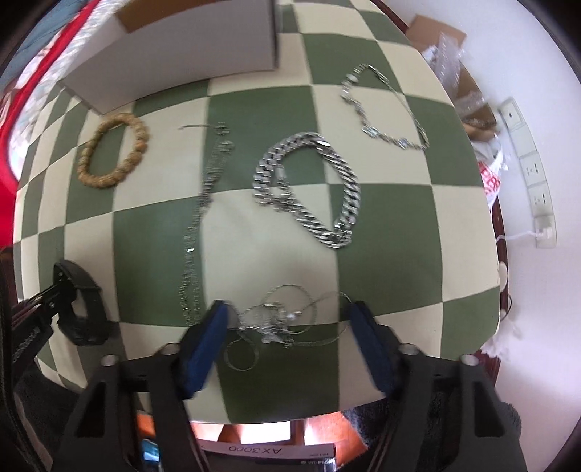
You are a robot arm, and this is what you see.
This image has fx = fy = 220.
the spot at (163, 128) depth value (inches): 5.0
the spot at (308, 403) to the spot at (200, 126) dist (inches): 7.7
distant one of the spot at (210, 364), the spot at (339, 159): spot at (339, 159)
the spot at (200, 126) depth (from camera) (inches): 5.0
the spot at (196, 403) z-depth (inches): 4.6
